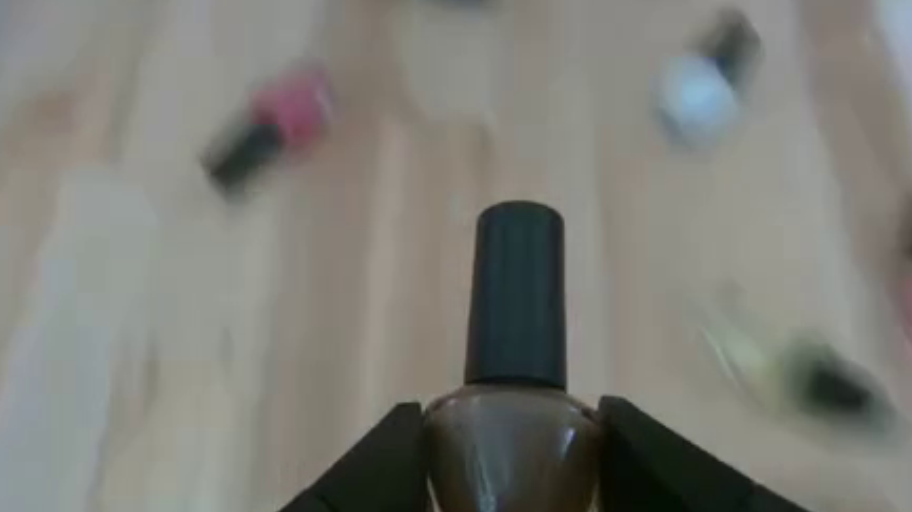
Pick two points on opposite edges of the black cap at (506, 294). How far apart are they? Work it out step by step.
Actual size ≈ 1.5 cm
Edges: (472, 294), (563, 294)
Apparent size = 563 − 472 = 91 px
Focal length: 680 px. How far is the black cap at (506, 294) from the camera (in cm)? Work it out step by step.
Depth = focal length × actual size ÷ apparent size = 680 × 1.5 ÷ 91 = 11.2 cm
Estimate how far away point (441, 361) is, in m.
0.25
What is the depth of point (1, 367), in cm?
25.1
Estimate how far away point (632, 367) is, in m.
0.25
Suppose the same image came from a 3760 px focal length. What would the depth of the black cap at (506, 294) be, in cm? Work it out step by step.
Depth = focal length × actual size ÷ apparent size = 3760 × 1.5 ÷ 91 = 62.0 cm
